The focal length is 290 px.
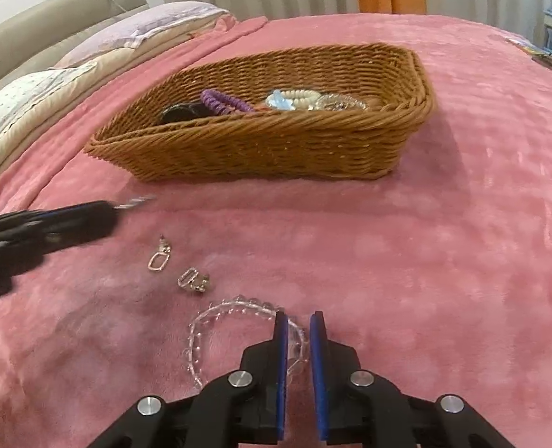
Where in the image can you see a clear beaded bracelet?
(210, 324)

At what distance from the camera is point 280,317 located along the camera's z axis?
11.3 cm

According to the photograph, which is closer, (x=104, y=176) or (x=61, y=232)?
(x=61, y=232)

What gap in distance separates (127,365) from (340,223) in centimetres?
14.7

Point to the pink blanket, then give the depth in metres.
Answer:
(491,252), 0.129 metres

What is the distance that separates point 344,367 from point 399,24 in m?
0.990

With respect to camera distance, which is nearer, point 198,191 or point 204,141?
point 204,141

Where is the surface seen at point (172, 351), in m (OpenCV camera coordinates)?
(-0.055, 0.064, 0.134)

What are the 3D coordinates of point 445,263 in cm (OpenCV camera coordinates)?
(8.7, 1.9, 13.2)

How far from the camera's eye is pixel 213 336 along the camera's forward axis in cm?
13.5

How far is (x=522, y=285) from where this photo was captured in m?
0.109

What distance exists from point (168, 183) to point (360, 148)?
167 millimetres

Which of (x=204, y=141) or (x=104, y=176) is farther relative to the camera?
(x=104, y=176)

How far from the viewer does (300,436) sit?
3.66 inches

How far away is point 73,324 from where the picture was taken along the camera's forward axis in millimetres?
160

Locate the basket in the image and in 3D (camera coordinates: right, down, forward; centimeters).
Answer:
(263,143), at (-0.8, -5.1, 18.0)

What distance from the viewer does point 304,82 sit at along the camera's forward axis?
0.291 metres

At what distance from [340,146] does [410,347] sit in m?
0.115

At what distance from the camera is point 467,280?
0.122m

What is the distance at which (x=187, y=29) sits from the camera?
0.956m
